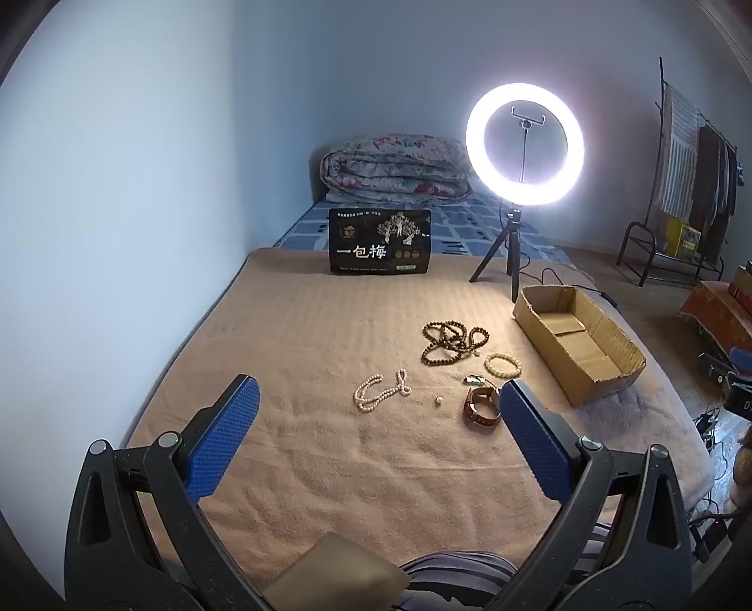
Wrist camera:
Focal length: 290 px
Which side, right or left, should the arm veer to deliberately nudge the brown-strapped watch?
right
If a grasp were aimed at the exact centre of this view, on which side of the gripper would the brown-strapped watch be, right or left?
right
